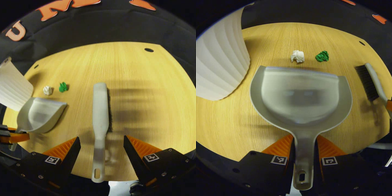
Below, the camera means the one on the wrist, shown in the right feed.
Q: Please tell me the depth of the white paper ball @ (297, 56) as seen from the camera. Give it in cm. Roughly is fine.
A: Close to 18 centimetres.
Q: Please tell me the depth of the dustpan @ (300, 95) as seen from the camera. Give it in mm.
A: It's 168 millimetres away.
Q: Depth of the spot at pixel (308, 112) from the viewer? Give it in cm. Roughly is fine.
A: Roughly 16 centimetres from the viewpoint.
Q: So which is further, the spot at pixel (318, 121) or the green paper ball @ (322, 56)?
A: The green paper ball @ (322, 56), by depth.
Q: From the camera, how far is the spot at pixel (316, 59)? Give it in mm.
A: Approximately 216 millimetres.
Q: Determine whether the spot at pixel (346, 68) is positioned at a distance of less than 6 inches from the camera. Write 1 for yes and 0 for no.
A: 0
